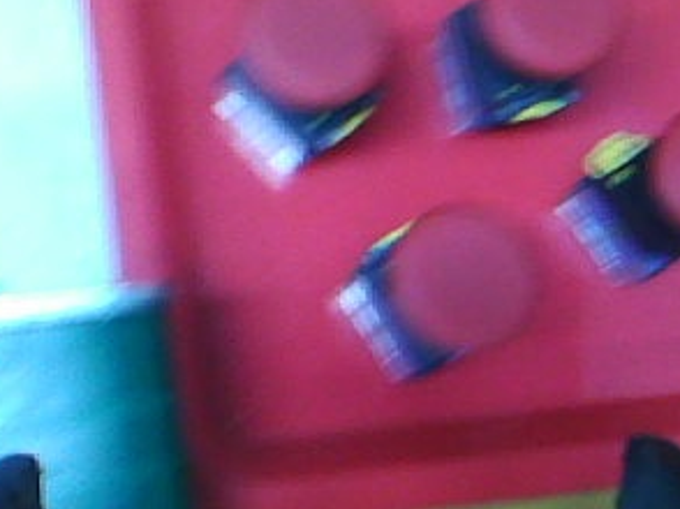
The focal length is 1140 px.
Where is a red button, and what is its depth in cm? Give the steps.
Location: (318, 35)
Edge pixels: (244, 37), (389, 37)
Size in pixels = 389 - 244 = 145 px
Actual size ≈ 3.7 cm
Depth = focal length * actual size / size in pixels = 1140 * 3.7 / 145 = 29.1 cm
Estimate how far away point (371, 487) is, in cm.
31.7
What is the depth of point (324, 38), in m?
0.288
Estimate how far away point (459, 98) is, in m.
0.357
